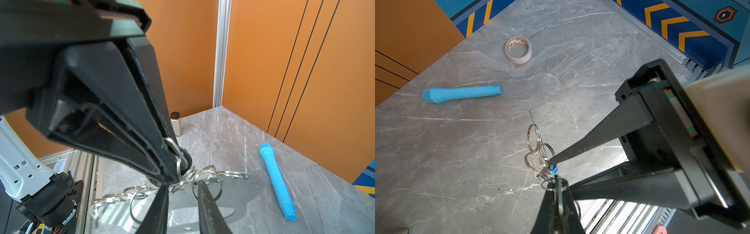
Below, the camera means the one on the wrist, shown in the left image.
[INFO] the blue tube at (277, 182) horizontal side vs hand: Right
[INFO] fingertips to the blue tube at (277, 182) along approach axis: 0.196 metres
